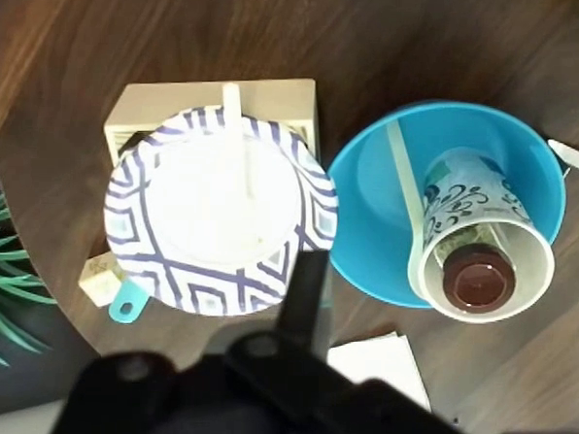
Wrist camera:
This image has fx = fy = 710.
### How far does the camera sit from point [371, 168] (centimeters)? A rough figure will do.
Estimated at 54 cm.

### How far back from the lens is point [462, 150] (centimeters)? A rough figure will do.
I'd say 52 cm.

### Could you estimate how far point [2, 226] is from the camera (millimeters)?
Depth: 1193 mm.

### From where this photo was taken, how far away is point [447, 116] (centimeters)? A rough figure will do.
I'd estimate 51 cm.

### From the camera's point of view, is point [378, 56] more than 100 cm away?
Nope.

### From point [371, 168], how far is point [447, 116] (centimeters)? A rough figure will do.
They're about 7 cm apart.

